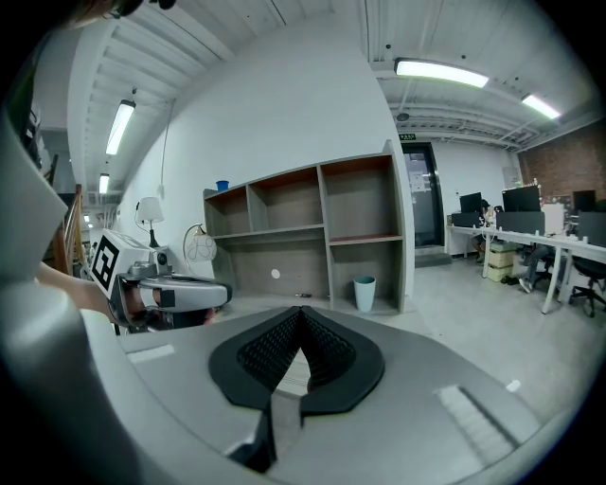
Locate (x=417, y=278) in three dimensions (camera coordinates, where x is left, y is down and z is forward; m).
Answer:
(-1.955, 0.667, 2.030)

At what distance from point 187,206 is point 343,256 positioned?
116.6 centimetres

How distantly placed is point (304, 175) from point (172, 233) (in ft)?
4.352

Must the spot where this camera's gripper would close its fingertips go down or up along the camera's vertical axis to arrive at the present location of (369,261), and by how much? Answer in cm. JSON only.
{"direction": "down", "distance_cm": 4.3}

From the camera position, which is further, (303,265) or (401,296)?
(303,265)

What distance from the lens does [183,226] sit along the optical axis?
0.976m

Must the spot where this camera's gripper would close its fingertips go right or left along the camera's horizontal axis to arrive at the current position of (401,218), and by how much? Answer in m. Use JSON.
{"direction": "right", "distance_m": 0.321}

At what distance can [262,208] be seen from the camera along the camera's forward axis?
0.654 meters

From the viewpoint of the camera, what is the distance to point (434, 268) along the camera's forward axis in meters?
2.211

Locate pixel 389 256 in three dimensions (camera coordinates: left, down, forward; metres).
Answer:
(-0.357, 0.070, 0.536)

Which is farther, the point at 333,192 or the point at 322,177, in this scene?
the point at 333,192

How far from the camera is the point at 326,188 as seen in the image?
0.548 m

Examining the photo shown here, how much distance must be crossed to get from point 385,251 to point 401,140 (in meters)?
2.763

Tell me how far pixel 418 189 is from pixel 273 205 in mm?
3396

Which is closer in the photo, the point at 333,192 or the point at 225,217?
the point at 333,192

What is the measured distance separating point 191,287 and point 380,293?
0.659 metres

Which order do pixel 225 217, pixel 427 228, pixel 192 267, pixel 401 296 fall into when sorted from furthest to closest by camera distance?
pixel 427 228, pixel 192 267, pixel 225 217, pixel 401 296

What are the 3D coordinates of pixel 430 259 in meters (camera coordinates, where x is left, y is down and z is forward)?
(-2.678, 0.419, 2.413)

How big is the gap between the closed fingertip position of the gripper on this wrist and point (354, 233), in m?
0.519

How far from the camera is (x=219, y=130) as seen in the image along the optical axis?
754 millimetres

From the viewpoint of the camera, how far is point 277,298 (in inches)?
26.76

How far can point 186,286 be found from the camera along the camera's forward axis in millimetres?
124

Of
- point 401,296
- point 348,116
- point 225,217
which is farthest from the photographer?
point 225,217

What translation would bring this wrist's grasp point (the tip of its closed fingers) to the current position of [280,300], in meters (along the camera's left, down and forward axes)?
(0.102, 0.247, 0.555)

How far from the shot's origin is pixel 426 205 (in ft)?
8.266

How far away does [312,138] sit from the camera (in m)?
0.576

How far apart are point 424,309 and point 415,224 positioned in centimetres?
208.9
